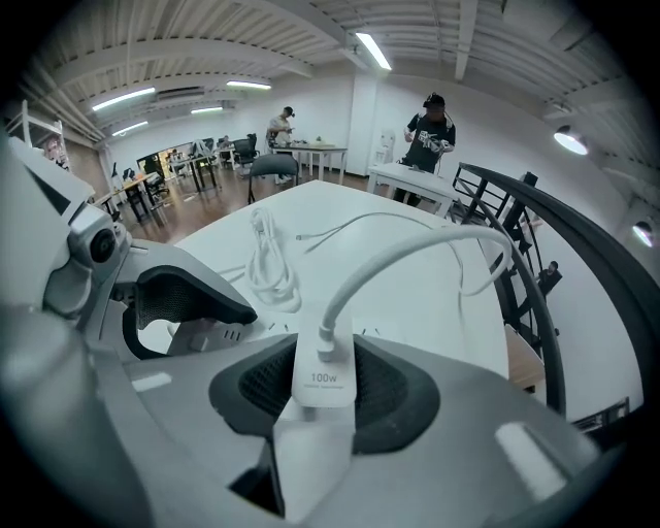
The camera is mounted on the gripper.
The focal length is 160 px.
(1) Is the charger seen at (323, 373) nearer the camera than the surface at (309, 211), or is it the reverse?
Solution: The charger seen at (323, 373).
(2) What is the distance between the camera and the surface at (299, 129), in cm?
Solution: 340.0 centimetres.
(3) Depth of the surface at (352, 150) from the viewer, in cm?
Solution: 323.2 centimetres.
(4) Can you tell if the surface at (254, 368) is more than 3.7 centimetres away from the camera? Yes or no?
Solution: Yes.
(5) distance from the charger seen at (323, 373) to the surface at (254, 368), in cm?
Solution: 4.6 centimetres.
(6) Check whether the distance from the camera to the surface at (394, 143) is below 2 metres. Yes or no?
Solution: No.
